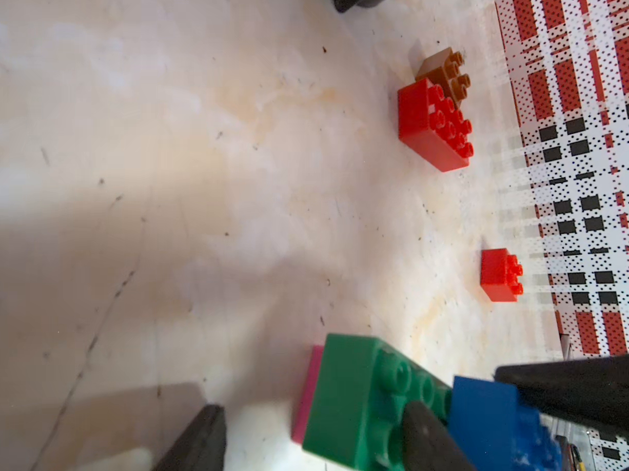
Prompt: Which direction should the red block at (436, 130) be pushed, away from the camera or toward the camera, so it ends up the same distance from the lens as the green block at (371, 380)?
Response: toward the camera

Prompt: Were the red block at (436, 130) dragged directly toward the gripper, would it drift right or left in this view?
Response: left

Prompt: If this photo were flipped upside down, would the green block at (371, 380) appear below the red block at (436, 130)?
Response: no

